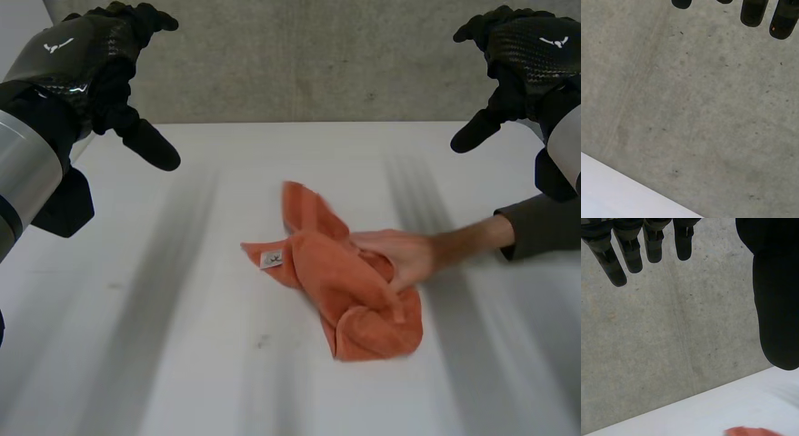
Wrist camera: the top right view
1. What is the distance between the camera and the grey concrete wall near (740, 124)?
0.665 metres
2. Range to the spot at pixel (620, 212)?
0.548 metres
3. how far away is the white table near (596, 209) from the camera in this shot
0.521 metres
